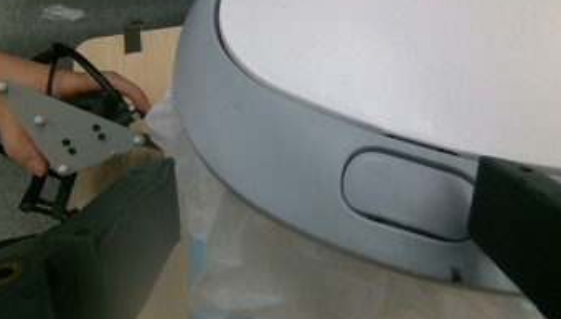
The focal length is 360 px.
At what distance from the camera does the point at column 391, row 123 appear?
=> 4.3 inches
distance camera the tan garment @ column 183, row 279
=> not in frame
Locate the lid with one point.
=> column 403, row 96
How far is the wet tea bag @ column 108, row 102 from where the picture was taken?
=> not in frame
